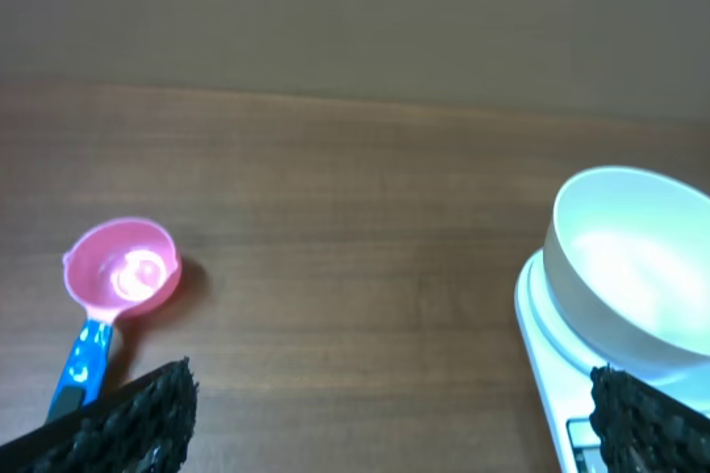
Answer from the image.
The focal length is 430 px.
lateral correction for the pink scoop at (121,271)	left
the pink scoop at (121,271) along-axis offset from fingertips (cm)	21
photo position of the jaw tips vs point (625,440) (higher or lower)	higher
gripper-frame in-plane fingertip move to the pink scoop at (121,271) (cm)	left by 22 / down by 10
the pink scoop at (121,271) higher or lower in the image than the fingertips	higher
